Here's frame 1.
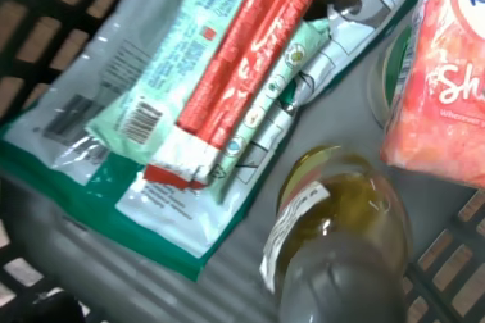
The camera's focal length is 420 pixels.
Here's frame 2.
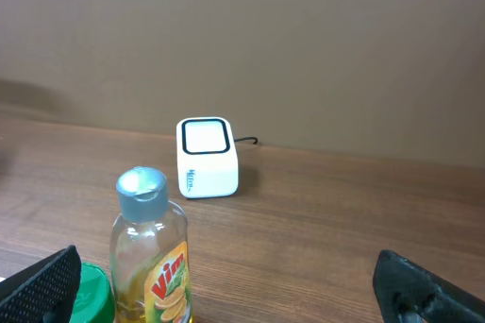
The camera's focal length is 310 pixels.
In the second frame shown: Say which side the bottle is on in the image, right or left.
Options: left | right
left
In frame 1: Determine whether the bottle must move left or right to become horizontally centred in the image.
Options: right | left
left
